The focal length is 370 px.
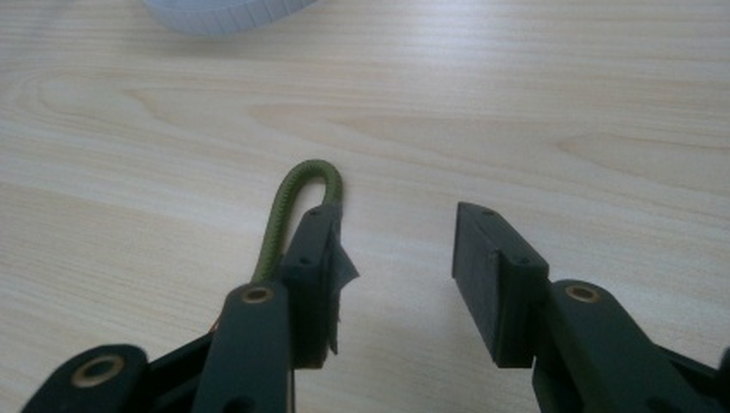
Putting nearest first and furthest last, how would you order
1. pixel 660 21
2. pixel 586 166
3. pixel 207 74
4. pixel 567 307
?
pixel 567 307, pixel 586 166, pixel 660 21, pixel 207 74

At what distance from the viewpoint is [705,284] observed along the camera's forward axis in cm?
11.5

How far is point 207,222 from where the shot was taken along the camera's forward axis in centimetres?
16.4

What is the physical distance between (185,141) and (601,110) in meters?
0.191

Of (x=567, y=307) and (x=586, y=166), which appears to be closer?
(x=567, y=307)

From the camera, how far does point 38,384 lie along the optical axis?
145 millimetres

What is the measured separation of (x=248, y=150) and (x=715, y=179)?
18.4cm

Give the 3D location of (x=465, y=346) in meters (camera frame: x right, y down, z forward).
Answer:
(0.033, 0.045, 0.121)

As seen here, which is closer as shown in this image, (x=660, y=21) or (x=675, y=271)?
(x=675, y=271)

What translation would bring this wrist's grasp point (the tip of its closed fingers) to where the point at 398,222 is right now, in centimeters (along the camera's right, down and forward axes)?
(0.5, -0.2, 3.3)

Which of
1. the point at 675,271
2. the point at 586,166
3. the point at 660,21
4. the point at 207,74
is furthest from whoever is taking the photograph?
the point at 207,74

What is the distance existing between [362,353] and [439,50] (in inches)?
5.62

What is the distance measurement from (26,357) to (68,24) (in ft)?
0.764

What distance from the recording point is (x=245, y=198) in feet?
0.543

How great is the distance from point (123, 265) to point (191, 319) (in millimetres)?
46

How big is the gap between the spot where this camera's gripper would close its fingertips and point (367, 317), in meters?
0.037

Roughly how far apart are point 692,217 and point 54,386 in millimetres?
171

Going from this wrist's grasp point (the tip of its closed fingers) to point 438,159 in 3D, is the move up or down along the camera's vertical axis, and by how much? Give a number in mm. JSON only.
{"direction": "up", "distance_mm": 28}

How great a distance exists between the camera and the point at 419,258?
137 mm

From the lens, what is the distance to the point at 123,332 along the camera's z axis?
148 mm

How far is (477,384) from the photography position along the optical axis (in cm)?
11.6

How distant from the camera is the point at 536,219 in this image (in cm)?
13.5

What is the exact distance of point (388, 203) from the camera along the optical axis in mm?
149

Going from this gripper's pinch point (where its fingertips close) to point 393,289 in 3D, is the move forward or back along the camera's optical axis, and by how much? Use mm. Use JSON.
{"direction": "forward", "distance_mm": 22}

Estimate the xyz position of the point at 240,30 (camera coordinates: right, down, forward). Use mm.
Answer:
(-73, -106, 221)

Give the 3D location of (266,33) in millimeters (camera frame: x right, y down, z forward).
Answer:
(-57, -101, 216)

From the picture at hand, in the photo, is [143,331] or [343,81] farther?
[343,81]
